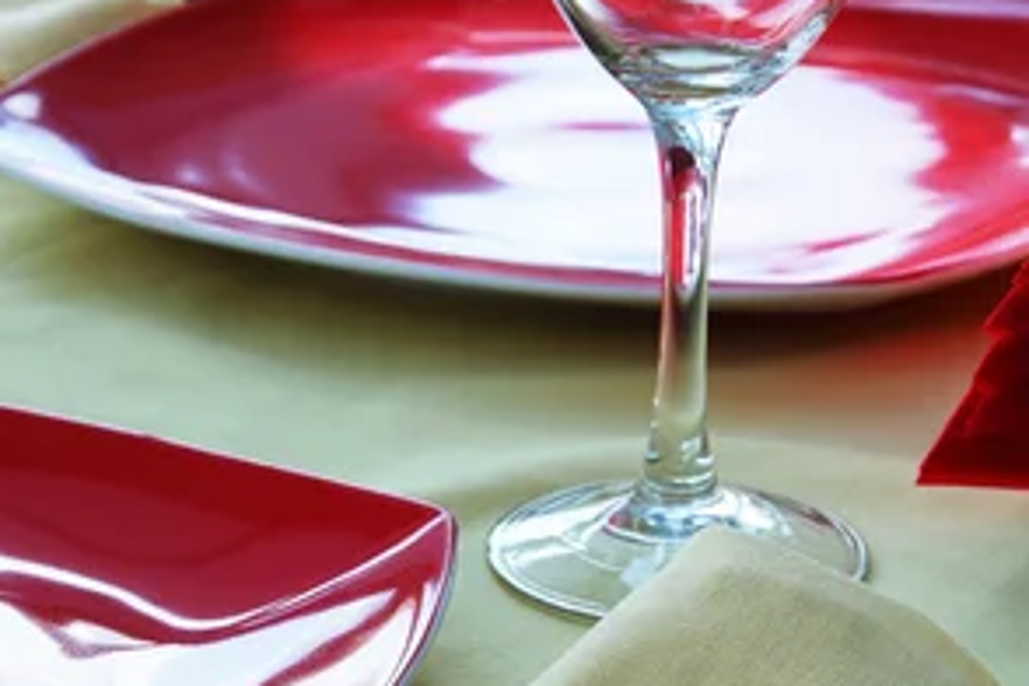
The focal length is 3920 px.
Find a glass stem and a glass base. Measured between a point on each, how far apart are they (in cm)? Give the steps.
Glass stem: pixel (684, 309), depth ≈ 75.4 cm
Glass base: pixel (645, 540), depth ≈ 76.0 cm
Offset across the image ≈ 4.5 cm
Depth offset = 76.0 - 75.4 = 0.6 cm
Total distance = sqrt(offset across the image^2 + depth offset^2) = sqrt(4.5^2 + 0.6^2) = 4.5 cm
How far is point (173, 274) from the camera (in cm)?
93.6
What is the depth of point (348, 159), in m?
0.986
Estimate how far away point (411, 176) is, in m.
0.974
